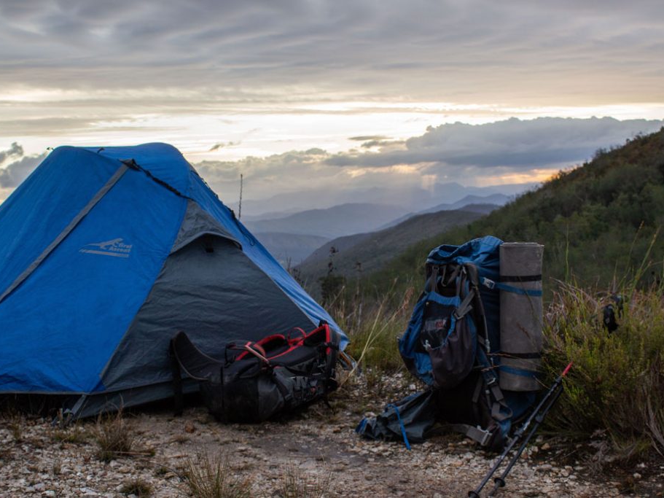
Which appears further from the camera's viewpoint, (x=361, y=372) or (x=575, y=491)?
(x=361, y=372)

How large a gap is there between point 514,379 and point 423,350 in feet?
2.30

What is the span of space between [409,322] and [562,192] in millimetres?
22503

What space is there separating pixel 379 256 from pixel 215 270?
43242 millimetres

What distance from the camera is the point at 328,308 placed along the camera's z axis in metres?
9.40

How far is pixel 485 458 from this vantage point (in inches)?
187

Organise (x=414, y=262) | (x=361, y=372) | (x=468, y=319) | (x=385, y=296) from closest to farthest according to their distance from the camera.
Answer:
1. (x=468, y=319)
2. (x=361, y=372)
3. (x=385, y=296)
4. (x=414, y=262)

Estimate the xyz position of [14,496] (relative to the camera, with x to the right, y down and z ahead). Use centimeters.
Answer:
(-178, 138, 387)

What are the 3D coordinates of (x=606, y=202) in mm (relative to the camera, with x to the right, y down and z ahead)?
(8827, -1498, 22638)

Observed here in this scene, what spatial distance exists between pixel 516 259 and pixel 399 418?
4.74 ft

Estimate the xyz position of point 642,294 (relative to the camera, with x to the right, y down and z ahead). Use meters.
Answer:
(2.62, 0.38, 5.95)

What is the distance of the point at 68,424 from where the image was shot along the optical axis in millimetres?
5253

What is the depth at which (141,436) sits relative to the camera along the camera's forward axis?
17.0ft

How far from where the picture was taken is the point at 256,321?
6378 mm

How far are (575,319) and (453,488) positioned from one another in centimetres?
190

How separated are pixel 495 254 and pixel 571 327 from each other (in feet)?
2.76

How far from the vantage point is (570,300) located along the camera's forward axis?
5823 millimetres

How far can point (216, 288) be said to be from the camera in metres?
6.25

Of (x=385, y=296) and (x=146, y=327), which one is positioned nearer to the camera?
(x=146, y=327)

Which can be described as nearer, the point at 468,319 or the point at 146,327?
the point at 468,319

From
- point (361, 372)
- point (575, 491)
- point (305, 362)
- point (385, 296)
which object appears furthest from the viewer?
point (385, 296)

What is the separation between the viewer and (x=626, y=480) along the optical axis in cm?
412

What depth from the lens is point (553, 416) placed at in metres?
4.92
